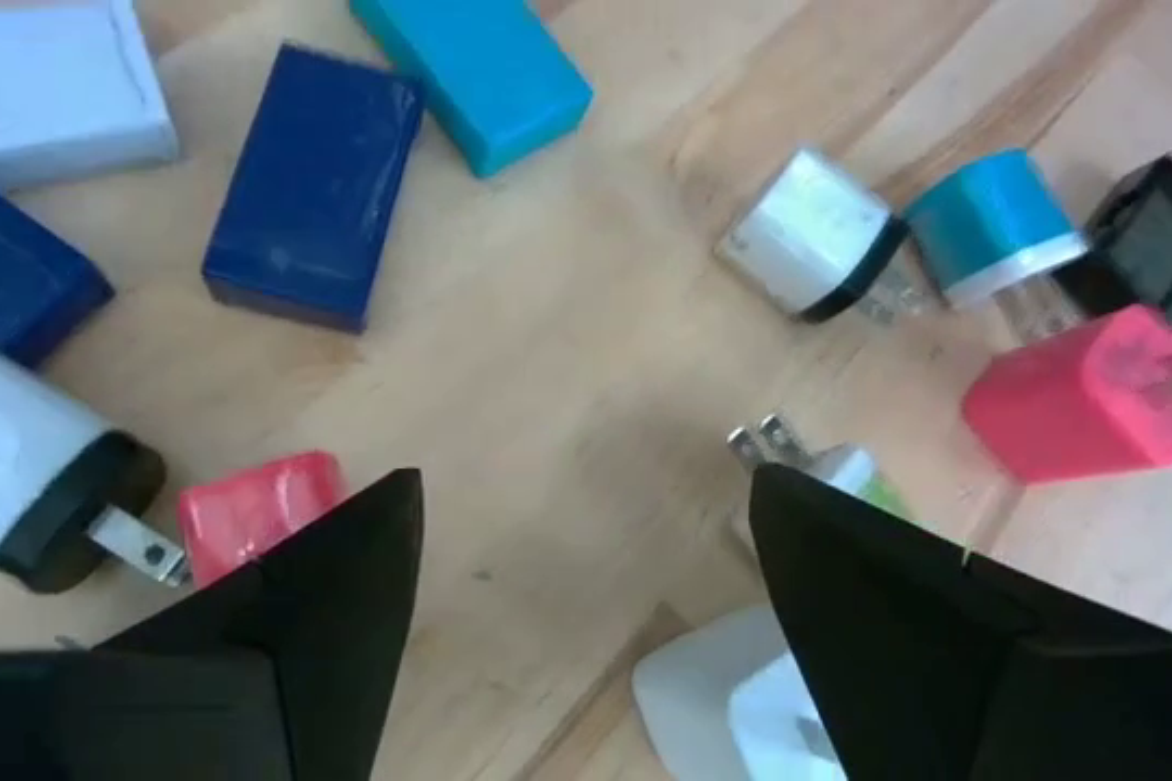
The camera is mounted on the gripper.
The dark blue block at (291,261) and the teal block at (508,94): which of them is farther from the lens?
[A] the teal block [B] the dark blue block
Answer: [A] the teal block
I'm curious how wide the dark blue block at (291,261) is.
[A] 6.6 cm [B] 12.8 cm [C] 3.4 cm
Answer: [C] 3.4 cm
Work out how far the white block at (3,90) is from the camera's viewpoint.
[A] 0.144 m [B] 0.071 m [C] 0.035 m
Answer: [A] 0.144 m
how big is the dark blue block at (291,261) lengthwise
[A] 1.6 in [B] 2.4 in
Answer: [B] 2.4 in
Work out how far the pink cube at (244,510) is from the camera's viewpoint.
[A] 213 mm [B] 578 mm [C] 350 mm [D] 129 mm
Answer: [D] 129 mm
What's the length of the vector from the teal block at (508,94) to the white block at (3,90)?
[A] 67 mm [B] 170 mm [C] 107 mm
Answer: [C] 107 mm
